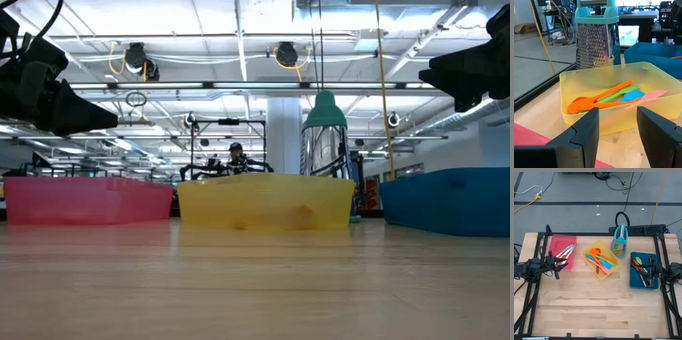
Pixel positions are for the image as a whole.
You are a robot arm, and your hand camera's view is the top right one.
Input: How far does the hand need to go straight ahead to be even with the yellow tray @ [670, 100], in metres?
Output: 0.16
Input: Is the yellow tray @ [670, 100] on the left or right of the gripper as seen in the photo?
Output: right
